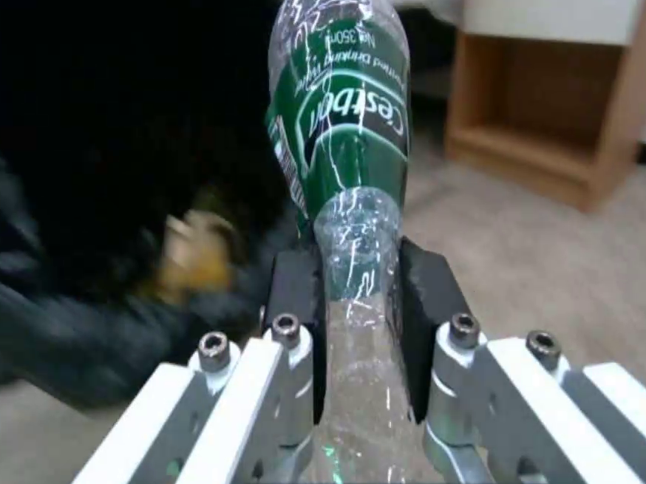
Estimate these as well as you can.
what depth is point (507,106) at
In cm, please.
120.9 cm.
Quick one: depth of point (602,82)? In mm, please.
999 mm.
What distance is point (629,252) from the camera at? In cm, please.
71.4 cm.
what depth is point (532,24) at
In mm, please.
835 mm.
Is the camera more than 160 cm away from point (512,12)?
Nope.
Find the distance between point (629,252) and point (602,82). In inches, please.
18.8 in.
